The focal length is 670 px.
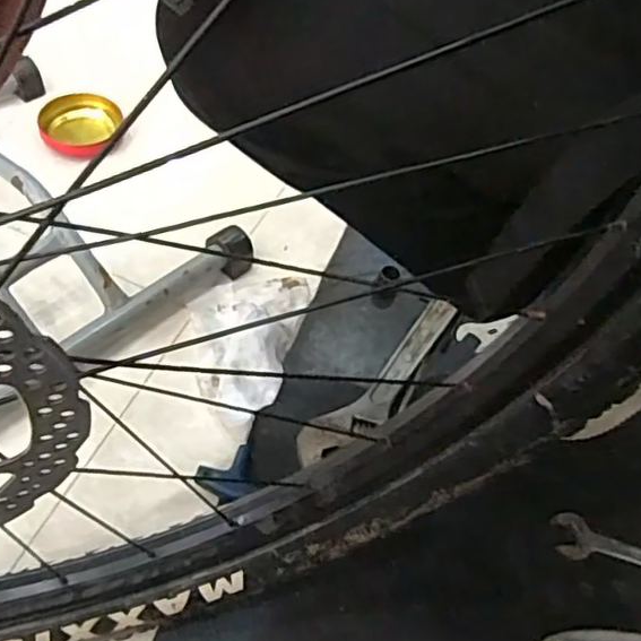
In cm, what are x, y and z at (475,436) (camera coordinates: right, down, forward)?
(8.3, 6.5, 37.6)

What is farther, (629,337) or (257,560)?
(257,560)

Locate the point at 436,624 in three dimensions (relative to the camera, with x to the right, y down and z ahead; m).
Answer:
(0.086, 0.230, 0.510)

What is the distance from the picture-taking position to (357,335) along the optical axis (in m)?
0.687

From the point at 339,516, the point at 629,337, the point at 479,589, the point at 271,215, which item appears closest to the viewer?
the point at 629,337

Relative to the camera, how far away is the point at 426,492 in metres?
0.407

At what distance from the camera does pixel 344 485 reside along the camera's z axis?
0.406m

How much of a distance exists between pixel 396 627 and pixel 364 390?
7.98 inches

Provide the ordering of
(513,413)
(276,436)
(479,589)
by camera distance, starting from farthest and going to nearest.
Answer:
(276,436) → (479,589) → (513,413)

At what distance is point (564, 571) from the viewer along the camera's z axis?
1.808ft

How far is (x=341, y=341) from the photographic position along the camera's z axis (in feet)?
2.232

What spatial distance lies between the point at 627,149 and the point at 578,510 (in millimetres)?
297

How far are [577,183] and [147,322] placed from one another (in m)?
0.386

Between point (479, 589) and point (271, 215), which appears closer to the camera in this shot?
point (479, 589)

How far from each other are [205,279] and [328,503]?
0.321 meters

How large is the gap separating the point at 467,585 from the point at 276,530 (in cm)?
19.5

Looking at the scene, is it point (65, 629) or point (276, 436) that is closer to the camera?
point (65, 629)

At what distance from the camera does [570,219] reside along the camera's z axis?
547 mm

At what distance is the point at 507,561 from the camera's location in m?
0.551

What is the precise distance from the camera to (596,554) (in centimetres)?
57.0

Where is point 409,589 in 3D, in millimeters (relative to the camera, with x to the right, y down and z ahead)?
(68, 212, 528)

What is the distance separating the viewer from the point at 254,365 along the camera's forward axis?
0.621m

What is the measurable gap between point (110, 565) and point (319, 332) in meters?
0.323
